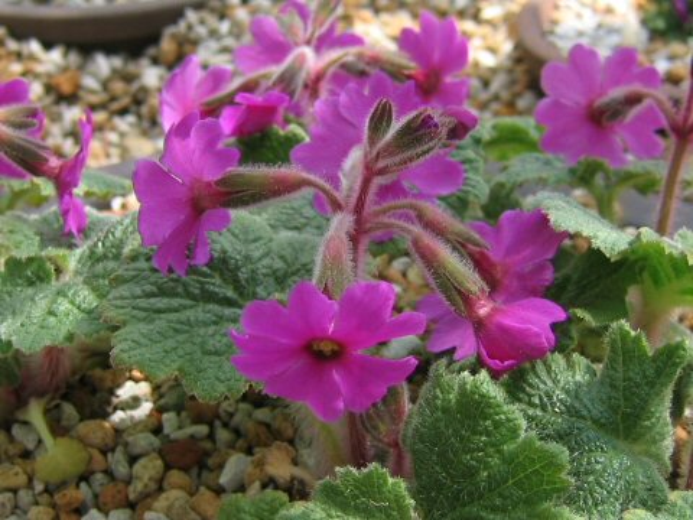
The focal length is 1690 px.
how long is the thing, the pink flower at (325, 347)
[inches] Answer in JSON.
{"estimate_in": 0.9}

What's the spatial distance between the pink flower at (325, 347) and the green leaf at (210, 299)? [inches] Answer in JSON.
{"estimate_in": 1.4}

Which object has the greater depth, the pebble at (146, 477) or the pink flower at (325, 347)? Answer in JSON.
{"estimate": "pebble"}

